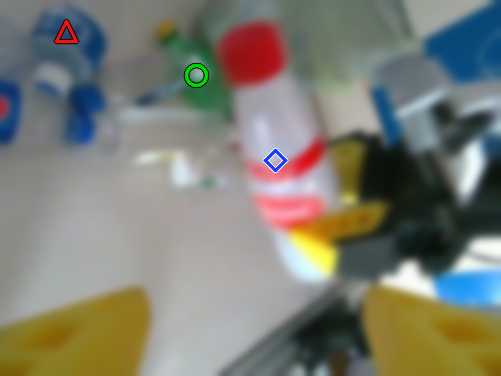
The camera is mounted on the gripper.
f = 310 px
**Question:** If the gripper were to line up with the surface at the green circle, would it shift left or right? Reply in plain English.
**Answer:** My answer: left.

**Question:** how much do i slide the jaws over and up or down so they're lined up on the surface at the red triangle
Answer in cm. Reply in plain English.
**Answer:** The move is 18.1 cm left and 8.0 cm up.

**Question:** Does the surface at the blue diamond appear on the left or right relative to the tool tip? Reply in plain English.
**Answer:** It's right for the surface at the blue diamond.

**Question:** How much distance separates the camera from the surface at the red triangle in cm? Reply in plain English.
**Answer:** The camera is 29.4 cm from the surface at the red triangle.

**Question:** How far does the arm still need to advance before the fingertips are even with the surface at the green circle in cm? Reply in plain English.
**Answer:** 39.2 cm or so.

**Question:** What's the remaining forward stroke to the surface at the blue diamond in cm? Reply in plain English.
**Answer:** Still 9.2 cm.

